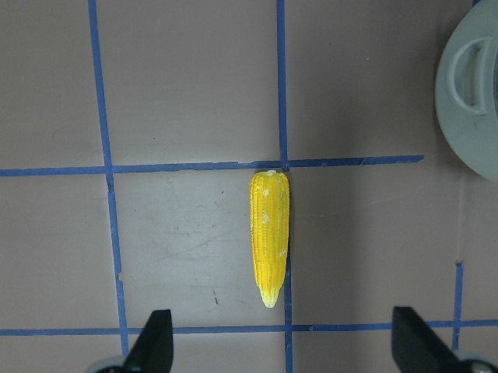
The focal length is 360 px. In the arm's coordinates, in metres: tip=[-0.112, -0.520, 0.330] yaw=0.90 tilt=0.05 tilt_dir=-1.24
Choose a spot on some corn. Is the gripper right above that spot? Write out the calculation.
Corn: at (268, 190)
Where the gripper would land: (267, 200)
Error right in the image ≈ 0.001 m
Error up in the image ≈ 0.013 m
Image right, in the arm's axes = (cos(yaw), sin(yaw)) = (cos(0.90), sin(0.90)) = (0.622, 0.783)
Image up, in the arm's axes = (-sin(yaw), cos(yaw)) = (-0.783, 0.622)
Move = error right × image right + error up × image up = 0.001 × (0.622, 0.783) + 0.013 × (-0.783, 0.622) = (-0.010, 0.009) m
New position = tip + move = (-0.112, -0.520) + (-0.010, 0.009) = (-0.122, -0.511) m
Length of the move = √((-0.010)² + 0.009²) = 0.013 m
Lined up (within 0.02 m)? 0.013 < 0.02, so yes
